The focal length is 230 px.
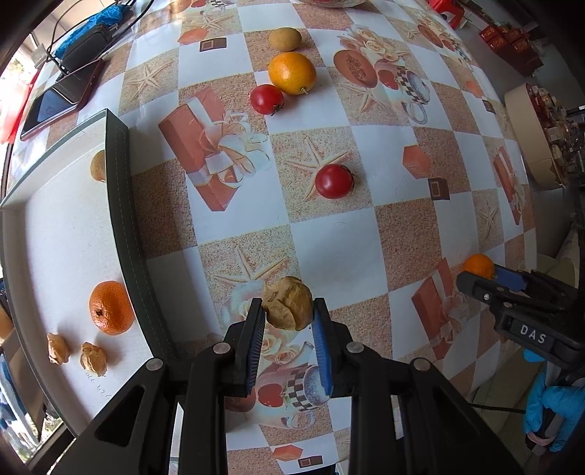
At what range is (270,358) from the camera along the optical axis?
145mm

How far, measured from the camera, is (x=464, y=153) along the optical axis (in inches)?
6.20

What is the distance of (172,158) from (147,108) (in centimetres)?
5.9

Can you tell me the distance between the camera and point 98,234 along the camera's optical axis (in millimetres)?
125

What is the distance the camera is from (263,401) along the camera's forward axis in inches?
5.75

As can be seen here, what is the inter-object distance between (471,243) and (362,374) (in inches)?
7.36

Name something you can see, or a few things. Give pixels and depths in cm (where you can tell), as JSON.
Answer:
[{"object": "mandarin", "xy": [110, 308], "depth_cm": 10.4}, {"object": "round box", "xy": [530, 139]}, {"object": "brown fruit", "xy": [284, 39]}, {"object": "tan papery husk fruit", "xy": [289, 311], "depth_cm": 10.3}]

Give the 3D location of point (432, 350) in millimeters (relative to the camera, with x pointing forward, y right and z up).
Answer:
(162, 136, -95)

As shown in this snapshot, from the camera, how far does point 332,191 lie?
0.426 feet

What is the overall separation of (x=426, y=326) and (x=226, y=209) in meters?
0.186

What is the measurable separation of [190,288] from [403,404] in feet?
0.444

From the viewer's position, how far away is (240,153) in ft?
0.451

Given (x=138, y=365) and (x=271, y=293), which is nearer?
(x=271, y=293)

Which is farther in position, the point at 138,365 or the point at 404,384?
the point at 138,365

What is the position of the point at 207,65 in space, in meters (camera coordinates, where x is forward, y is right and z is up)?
(0.130, -0.065, 0.152)

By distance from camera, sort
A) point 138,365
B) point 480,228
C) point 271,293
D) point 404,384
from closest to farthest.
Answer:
point 404,384 → point 271,293 → point 138,365 → point 480,228

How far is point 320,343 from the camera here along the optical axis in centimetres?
8.6

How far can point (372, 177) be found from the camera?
0.148 meters
